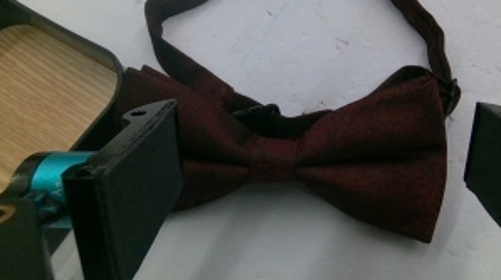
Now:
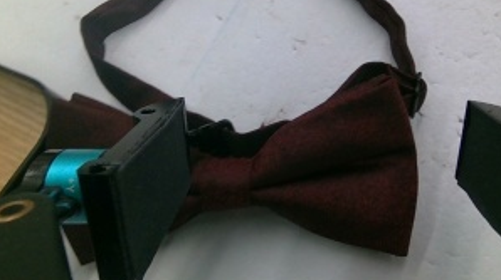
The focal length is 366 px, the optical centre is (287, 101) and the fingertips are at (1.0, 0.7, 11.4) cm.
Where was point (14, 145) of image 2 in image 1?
[77, 108]
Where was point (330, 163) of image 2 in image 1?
[369, 151]
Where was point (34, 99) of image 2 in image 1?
[98, 70]
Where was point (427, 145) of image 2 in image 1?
[455, 147]
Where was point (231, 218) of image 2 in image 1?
[274, 191]
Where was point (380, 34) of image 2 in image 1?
[419, 42]
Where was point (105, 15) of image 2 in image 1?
[166, 1]
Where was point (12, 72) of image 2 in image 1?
[82, 44]
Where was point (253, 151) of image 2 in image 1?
[297, 134]
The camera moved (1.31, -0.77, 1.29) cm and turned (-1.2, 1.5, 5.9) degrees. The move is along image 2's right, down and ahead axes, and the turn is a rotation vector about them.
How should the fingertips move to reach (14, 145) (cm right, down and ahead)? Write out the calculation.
Same point in image 1: (77, 108)
Lens distortion: small
Corrected for the turn = (77, 108) rotated by (1.2, -1.5, -5.9) degrees = (66, 123)
Shift in x = 66 - 14 = 52 px
Pixels from centre = 66 - 287 = -221 px
Depth = (focal length * move right - pixels from centre * move ahead) / shift = (366 * 1.31 - (-221) * 1.29) / 52 = (479.46 - (-285.09)) / 52 = 764.55 / 52 = 14.7 cm
Right of the camera = (x - centre x) * depth / focal length = (14 - 287) * 14.7 / 366 = -11.0 cm
Down from the camera = (y - centre y) * depth / focal length = (145 - 101) * 14.7 / 366 = 1.8 cm
From the fingertips = (right, down, depth) - fingertips = (-11.0, 1.8, 14.7) - (1.0, 0.7, 11.4) = (-12.0, 1.1, 3.3) cm
Between the fingers? no
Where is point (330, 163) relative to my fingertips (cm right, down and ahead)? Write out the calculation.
Same point in image 1: (369, 151)
Lens distortion: small
Corrected for the turn = (369, 151) rotated by (1.2, -1.5, -5.9) degrees = (363, 135)
Shift in x = 363 - 330 = 33 px
Pixels from centre = 363 - 287 = 76 px
Depth = (focal length * move right - pixels from centre * move ahead) / shift = (366 * 1.31 - 76 * 1.29) / 33 = (479.46 - 98.04) / 33 = 381.42 / 33 = 11.6 cm
Right of the camera = (x - centre x) * depth / focal length = (330 - 287) * 11.6 / 366 = 1.4 cm
Down from the camera = (y - centre y) * depth / focal length = (163 - 101) * 11.6 / 366 = 2.0 cm
From the fingertips = (right, down, depth) - fingertips = (1.4, 2.0, 11.6) - (1.0, 0.7, 11.4) = (0.4, 1.3, 0.2) cm
Between the fingers? maybe
